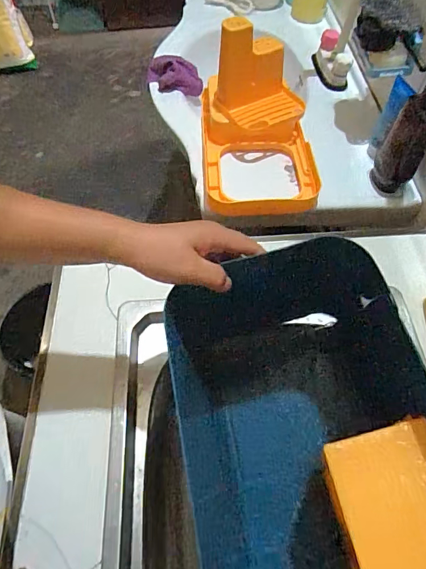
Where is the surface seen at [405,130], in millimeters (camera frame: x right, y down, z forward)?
(311, -251, 619)

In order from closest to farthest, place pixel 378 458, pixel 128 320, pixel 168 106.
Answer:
pixel 378 458
pixel 128 320
pixel 168 106

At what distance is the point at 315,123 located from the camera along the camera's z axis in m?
0.832

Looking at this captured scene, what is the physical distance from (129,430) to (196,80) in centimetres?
71.6

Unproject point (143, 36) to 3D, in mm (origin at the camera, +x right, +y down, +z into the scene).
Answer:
(-413, -1468, 2211)

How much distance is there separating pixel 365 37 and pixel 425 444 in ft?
1.969

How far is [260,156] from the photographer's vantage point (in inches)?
29.88

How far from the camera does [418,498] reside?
13.43 inches

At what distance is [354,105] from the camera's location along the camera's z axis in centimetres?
80.4

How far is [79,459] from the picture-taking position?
20.26 inches

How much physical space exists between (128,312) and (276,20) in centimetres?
88.5

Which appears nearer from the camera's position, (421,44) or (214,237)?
(214,237)

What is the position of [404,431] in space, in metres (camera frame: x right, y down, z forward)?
(0.155, 0.113, 0.356)

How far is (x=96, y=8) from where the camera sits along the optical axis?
226.3cm

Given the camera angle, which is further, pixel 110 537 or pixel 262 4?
pixel 262 4

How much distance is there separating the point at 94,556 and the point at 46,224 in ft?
1.113

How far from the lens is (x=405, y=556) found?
33.4 cm

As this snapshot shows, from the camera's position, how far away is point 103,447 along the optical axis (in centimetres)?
51.8

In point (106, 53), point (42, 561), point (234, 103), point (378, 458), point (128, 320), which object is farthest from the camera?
point (106, 53)

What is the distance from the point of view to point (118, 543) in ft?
1.587

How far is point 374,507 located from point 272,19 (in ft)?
3.548

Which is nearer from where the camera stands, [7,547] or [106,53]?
[7,547]

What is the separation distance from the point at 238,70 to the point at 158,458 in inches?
24.06
